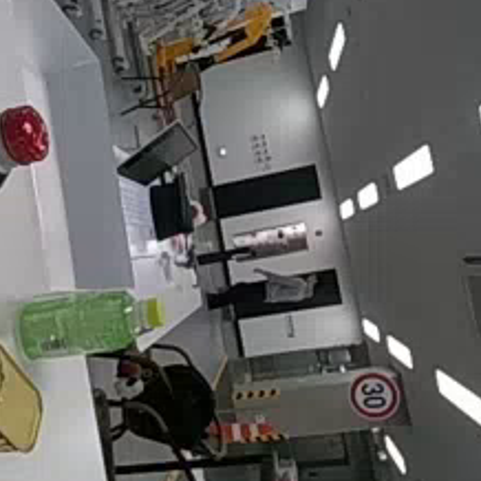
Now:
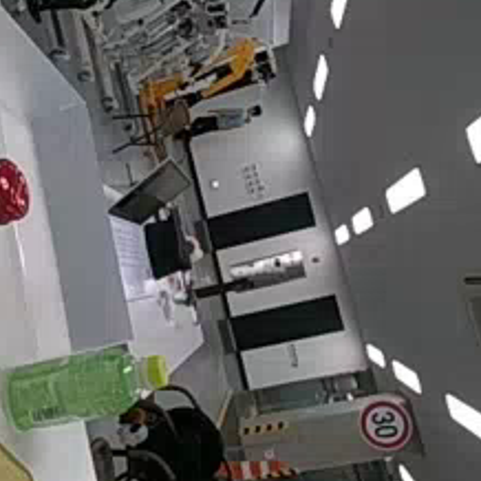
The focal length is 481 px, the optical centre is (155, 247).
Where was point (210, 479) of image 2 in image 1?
[201, 433]
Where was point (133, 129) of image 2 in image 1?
[143, 91]
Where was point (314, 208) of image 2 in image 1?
[321, 181]
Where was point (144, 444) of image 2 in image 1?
[139, 397]
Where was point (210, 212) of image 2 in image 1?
[216, 180]
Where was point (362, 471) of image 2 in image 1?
[349, 440]
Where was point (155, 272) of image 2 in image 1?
[158, 233]
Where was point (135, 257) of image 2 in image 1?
[140, 217]
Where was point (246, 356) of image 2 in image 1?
[243, 324]
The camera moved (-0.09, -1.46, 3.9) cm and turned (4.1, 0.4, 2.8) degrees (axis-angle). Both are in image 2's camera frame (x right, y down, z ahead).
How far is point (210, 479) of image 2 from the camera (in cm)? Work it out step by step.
Match in image 1: (201, 433)
Lens distortion: small
Without the rotation = (201, 433) rotated by (-4.1, -0.4, -2.8) degrees = (209, 471)
Shift in y = 471 − 479 = -8 px, too small to triangulate
Estimated depth ≈ 166.6 cm
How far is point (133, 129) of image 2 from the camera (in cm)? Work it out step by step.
Match in image 1: (143, 91)
Lens distortion: small
Without the rotation = (143, 91) rotated by (-4.1, -0.4, -2.8) degrees = (133, 129)
Shift in x = 133 − 133 = 0 px, too small to triangulate
Estimated depth ≈ 537.0 cm
